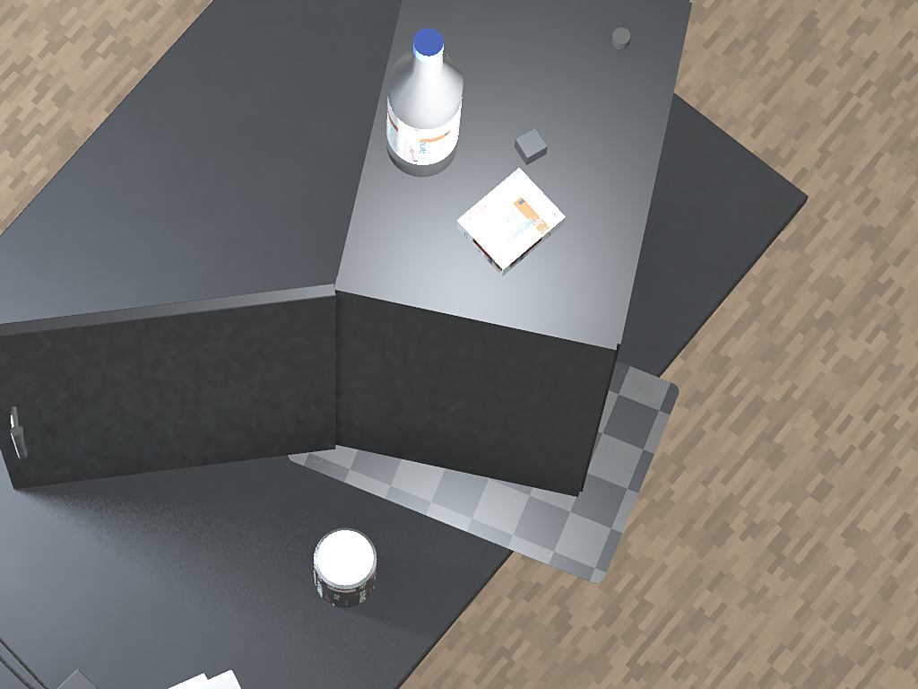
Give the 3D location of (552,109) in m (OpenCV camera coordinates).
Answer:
(0.100, -0.251, 4.016)

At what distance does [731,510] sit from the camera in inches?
216.75

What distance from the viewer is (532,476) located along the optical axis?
450.8 cm

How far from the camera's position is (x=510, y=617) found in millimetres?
5450

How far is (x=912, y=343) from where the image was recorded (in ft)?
18.329

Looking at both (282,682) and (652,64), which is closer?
(652,64)

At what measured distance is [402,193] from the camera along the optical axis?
398.4 cm

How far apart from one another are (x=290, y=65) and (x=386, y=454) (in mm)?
519

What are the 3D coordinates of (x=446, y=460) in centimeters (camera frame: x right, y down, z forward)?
(-1.5, 14.0, 452.2)

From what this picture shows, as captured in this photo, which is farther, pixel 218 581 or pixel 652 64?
pixel 218 581

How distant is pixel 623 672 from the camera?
5.432m

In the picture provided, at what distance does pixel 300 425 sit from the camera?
4.431 m

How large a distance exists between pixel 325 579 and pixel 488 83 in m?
0.700

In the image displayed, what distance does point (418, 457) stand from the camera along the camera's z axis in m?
4.535

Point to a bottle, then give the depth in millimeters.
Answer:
(424, 107), 3799 millimeters

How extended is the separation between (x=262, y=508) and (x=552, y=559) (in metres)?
0.357

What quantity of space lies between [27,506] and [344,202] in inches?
21.46

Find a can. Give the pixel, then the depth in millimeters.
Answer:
(345, 567), 4409 millimeters

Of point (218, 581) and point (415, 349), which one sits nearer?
point (415, 349)
